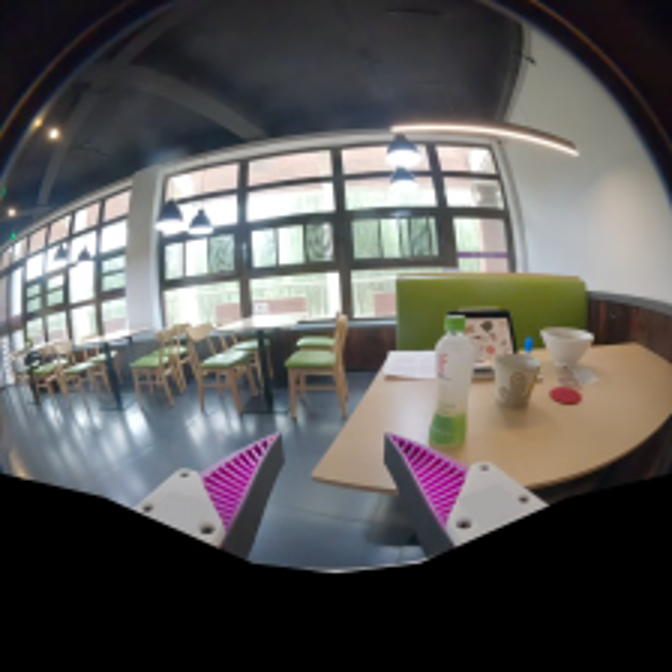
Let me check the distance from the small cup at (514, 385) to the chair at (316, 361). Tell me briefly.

Roughly 176 cm in a straight line.

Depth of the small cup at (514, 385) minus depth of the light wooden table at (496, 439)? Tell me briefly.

Around 8 cm deeper.

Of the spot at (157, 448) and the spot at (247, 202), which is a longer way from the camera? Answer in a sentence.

It's the spot at (247, 202).

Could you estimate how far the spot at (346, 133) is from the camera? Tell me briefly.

268 cm, roughly.

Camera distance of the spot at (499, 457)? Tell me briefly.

28 cm or so.

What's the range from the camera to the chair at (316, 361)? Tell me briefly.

Maybe 209 cm.

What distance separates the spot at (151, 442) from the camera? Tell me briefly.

About 157 cm from the camera.

